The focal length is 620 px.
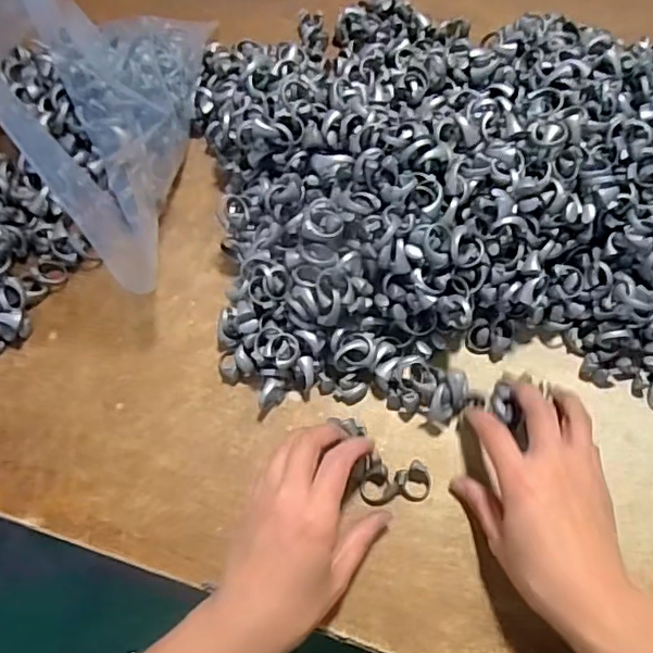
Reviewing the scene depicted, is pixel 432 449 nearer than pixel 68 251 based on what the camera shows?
Yes

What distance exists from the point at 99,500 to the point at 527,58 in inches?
17.32

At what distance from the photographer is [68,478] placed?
407 mm

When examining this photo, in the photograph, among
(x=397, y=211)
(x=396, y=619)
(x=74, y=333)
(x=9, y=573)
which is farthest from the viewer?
(x=9, y=573)

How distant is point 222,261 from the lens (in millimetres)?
474

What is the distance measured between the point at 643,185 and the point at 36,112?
43.3cm

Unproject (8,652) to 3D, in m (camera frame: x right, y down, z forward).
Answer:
(-0.612, 0.631, 1.172)

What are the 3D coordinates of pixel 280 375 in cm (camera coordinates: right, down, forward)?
(-3.0, 3.4, 41.4)

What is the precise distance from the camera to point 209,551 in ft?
1.26

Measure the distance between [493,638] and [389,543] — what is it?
83 mm

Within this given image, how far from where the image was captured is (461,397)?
15.93 inches

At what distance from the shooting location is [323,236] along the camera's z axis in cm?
40.3

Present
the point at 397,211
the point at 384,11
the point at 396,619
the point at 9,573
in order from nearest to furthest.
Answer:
the point at 396,619 → the point at 397,211 → the point at 384,11 → the point at 9,573

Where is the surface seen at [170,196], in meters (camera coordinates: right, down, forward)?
(-0.122, -0.100, 0.501)

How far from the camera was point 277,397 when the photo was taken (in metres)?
0.42

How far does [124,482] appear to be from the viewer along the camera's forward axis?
0.41 meters

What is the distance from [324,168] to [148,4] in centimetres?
29.4

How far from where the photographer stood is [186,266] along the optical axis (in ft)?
1.54

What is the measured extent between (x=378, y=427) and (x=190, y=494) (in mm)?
132

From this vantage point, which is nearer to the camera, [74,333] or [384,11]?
[74,333]

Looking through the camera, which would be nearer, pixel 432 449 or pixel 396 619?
pixel 396 619

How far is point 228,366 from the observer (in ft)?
1.41

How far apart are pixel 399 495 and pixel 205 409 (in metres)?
0.14
